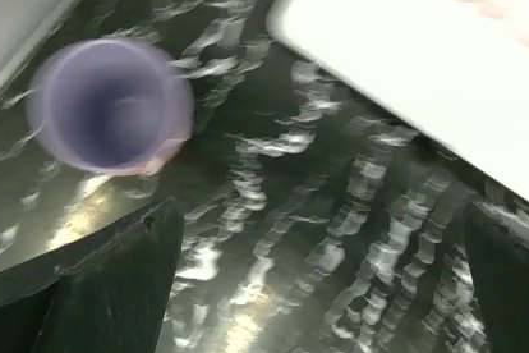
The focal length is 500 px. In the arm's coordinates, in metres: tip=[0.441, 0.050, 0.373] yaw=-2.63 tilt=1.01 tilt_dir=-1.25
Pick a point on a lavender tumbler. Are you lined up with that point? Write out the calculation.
Lavender tumbler: at (109, 101)
Spot straight below the gripper: (221, 202)
Error right in the picture ≈ -0.103 m
Error up in the picture ≈ 0.088 m
Picture right, in the arm's axes = (cos(yaw), sin(yaw)) = (cos(-2.63), sin(-2.63)) = (-0.872, -0.490)
Picture up, in the arm's axes = (-sin(yaw), cos(yaw)) = (0.490, -0.872)
Move = error right × picture right + error up × picture up = -0.103 × (-0.872, -0.490) + 0.088 × (0.490, -0.872) = (0.133, -0.026) m
Goal = tip + move = (0.441, 0.050) + (0.133, -0.026) = (0.574, 0.024) m
Length of the move = √(0.133² + (-0.026)²) = 0.136 m
Lined up (within 0.02 m)? 0.136 ≥ 0.02, so no
